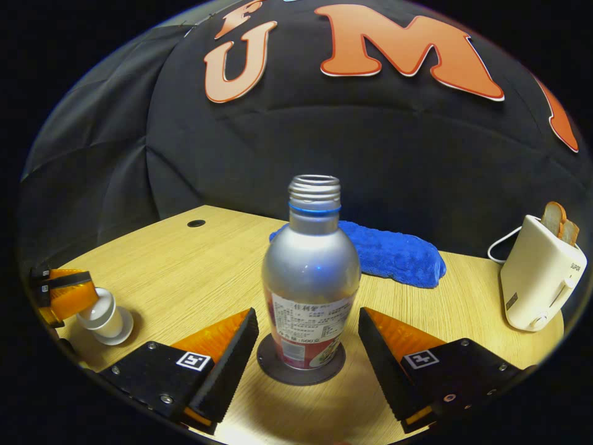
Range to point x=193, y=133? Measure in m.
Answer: 0.494 m.
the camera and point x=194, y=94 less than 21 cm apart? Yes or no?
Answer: No.
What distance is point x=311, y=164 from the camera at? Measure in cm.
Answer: 42.7 cm.
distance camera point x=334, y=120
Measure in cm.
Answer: 35.4 cm.
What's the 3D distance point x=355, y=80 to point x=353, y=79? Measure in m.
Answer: 0.006 m.
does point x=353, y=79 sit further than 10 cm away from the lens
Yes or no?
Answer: Yes.
